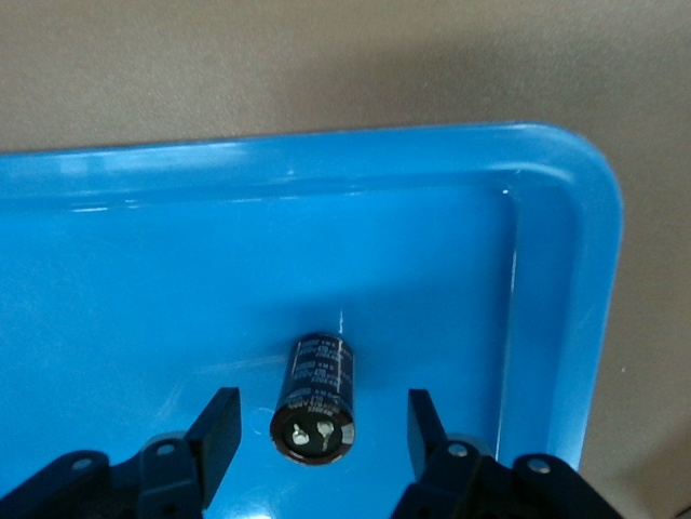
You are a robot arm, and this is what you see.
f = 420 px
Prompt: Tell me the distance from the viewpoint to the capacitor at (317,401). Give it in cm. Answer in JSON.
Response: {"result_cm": 13.8}

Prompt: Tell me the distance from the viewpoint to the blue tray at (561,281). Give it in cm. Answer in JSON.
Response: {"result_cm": 15.0}

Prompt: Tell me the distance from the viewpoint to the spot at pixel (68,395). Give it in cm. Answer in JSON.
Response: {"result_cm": 19.5}

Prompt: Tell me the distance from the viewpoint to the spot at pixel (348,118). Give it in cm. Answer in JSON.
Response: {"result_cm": 15.2}

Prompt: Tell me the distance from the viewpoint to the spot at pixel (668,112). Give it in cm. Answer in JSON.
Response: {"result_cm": 15.1}

